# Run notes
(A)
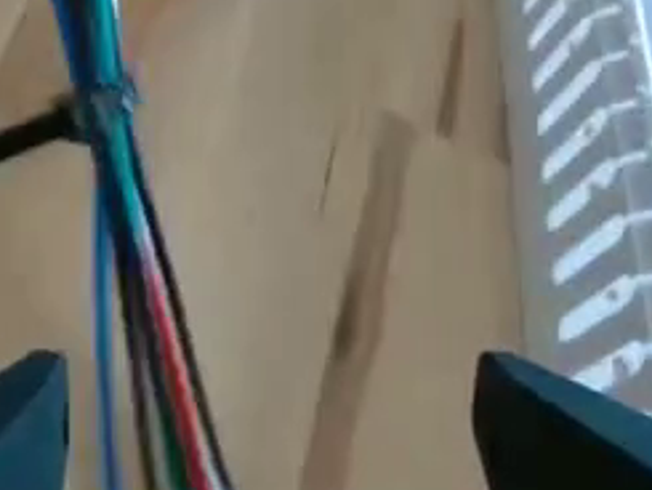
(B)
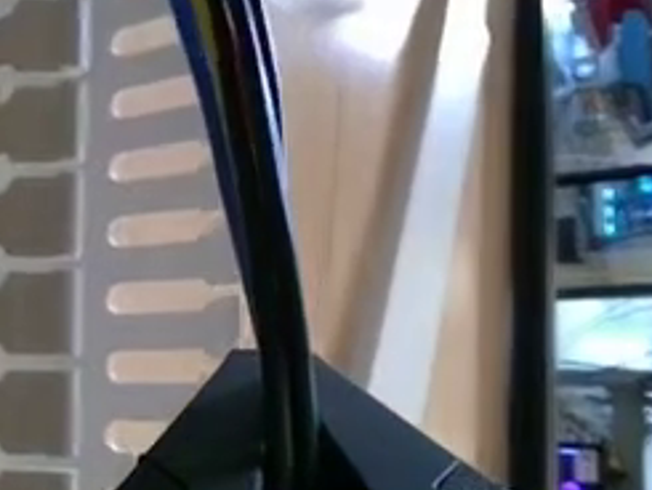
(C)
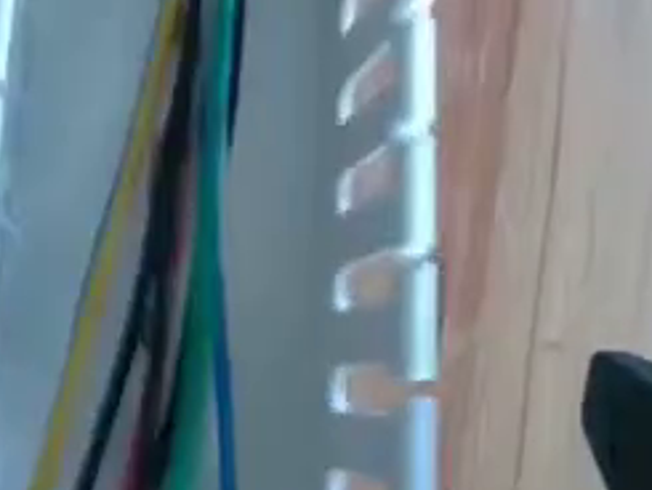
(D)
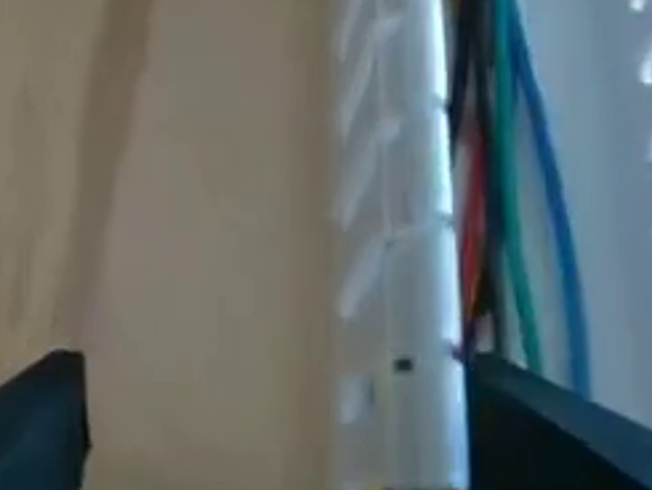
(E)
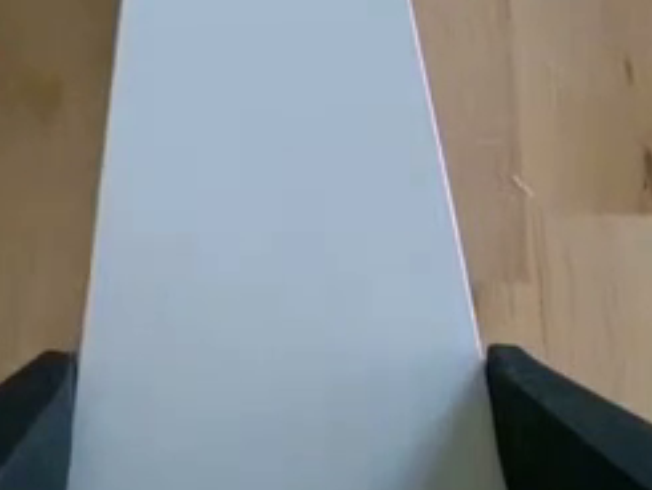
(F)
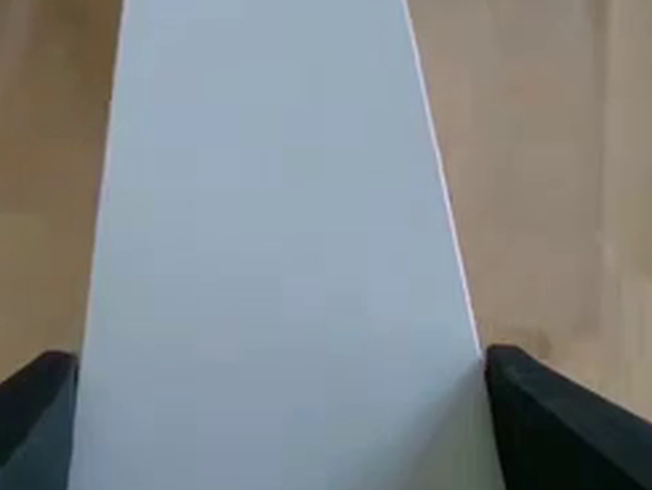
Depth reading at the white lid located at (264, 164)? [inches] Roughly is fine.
5 inches
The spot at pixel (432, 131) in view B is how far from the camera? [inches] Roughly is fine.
16 inches
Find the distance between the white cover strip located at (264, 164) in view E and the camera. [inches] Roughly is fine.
5 inches
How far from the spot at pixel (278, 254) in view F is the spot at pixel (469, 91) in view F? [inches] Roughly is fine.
7 inches
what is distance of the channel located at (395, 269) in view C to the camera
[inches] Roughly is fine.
6 inches
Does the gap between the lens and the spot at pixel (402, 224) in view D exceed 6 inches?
No
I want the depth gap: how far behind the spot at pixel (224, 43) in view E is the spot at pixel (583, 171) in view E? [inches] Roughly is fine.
5 inches
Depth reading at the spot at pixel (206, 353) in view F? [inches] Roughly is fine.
4 inches
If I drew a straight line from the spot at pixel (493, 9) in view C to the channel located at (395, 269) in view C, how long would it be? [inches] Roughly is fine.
2 inches
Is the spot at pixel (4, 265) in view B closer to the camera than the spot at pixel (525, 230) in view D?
Yes
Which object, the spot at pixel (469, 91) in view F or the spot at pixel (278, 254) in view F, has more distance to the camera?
The spot at pixel (469, 91) in view F
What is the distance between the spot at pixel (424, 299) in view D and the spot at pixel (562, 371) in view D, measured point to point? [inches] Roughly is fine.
2 inches
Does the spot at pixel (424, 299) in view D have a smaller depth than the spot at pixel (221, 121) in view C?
Yes
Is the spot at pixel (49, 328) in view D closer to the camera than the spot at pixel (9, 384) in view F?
No
